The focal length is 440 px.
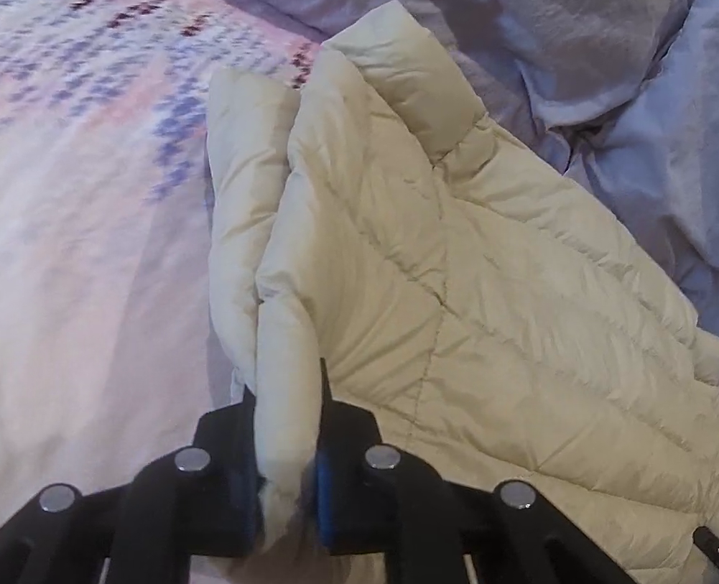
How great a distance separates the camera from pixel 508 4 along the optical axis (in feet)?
0.883

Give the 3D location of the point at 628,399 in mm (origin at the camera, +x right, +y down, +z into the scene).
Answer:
(150, 60, 205)

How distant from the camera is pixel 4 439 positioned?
12.3 centimetres

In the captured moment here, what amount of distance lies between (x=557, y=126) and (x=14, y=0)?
458 millimetres

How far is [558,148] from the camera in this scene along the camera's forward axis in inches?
14.86

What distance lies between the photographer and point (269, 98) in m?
0.157

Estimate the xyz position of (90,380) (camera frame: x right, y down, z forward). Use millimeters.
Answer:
(-107, 38, 152)

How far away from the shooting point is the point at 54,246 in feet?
0.528

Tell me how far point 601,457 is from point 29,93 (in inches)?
14.37

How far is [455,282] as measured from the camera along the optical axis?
21.0cm

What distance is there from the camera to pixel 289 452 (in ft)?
0.268

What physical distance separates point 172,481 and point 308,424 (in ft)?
0.097

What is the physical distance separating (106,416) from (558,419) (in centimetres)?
20.2

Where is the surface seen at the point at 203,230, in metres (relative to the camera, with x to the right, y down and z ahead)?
(-0.075, -0.030, 0.203)

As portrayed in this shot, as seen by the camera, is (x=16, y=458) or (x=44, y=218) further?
(x=44, y=218)

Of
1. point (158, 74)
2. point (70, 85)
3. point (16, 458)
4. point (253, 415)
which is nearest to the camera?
point (253, 415)

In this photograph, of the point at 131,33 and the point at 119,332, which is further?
the point at 131,33

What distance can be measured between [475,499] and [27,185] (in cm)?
21.8

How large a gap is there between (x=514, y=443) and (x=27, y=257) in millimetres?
232

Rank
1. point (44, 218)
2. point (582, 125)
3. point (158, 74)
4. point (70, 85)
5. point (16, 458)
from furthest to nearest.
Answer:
1. point (582, 125)
2. point (158, 74)
3. point (70, 85)
4. point (44, 218)
5. point (16, 458)

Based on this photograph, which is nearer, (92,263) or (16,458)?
(16,458)

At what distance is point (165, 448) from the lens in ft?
0.522

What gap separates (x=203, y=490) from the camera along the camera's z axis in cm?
7.1
